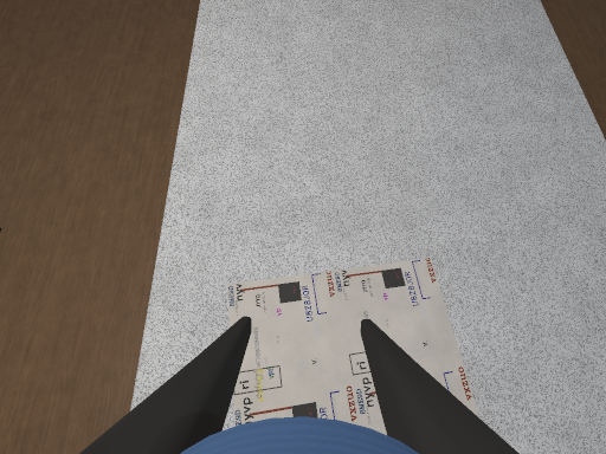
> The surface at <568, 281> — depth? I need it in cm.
43.6
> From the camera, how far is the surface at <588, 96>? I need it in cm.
176.4
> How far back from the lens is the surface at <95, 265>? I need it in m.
1.255
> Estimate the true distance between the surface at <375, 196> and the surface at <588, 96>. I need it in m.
2.174
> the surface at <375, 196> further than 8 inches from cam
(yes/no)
Yes
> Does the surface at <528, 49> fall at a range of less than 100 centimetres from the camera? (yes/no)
Yes
